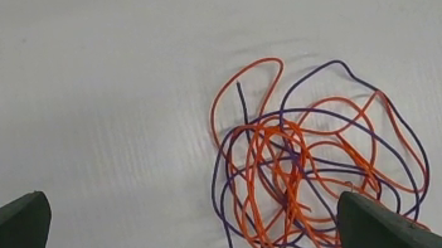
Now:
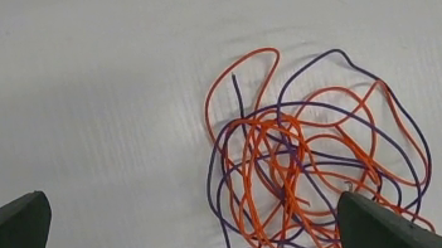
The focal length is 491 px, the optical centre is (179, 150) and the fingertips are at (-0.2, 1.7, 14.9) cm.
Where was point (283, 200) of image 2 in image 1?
[285, 205]
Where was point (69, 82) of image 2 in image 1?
[81, 90]
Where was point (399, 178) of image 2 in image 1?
[398, 184]
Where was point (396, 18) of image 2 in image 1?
[395, 32]
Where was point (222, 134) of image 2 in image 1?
[226, 140]
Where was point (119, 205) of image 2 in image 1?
[125, 209]
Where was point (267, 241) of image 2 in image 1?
[270, 244]
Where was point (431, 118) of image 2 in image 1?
[429, 129]
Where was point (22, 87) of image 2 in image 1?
[35, 94]
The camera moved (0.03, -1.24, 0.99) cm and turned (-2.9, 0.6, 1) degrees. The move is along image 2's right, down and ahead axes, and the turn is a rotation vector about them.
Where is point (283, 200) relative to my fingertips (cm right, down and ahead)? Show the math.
Match in image 1: (285, 205)
Lens distortion: small
With the camera's turn undone = (285, 205) rotated by (2.9, -0.6, -1) degrees = (280, 178)
Shift in y = 178 − 200 = -22 px
Pixels from centre = 178 − 150 = 28 px
Depth = (focal length × move down − pixels from centre × move ahead) / shift = (491 × (-1.24) − 28 × 0.99) / (-22) = (-608.84 − 27.72) / (-22) = -636.56 / (-22) = 28.9 cm
Right of the camera = (x − centre x) × depth / focal length = (283 − 179) × 28.9 / 491 = 6.1 cm
Down from the camera = (y − centre y) × depth / focal length = (200 − 150) × 28.9 / 491 = 2.9 cm
Offset = (right, down, depth) − fingertips = (6.1, 2.9, 28.9) − (-0.2, 1.7, 14.9) = (6.3, 1.2, 14.0) cm
Would the fingertips close on that exact spot? no
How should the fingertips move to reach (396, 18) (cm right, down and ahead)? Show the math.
Match in image 1: (395, 32)
Lens distortion: small
With the camera's turn undone = (395, 32) rotated by (2.9, -0.6, -1) degrees = (389, 2)
Shift in y = 2 − 18 = -16 px
Pixels from centre = 2 − 150 = -148 px
Depth = (focal length × move down − pixels from centre × move ahead) / shift = (491 × (-1.24) − (-148) × 0.99) / (-16) = (-608.84 − (-146.52)) / (-16) = -462.32 / (-16) = 28.9 cm
Right of the camera ≈ 13.1 cm
Down from the camera ≈ -8.0 cm
Offset = (right, down, depth) − fingertips = (13.1, -8.0, 28.9) − (-0.2, 1.7, 14.9) = (13.3, -9.7, 14.0) cm
Would the fingertips close on that exact spot? no
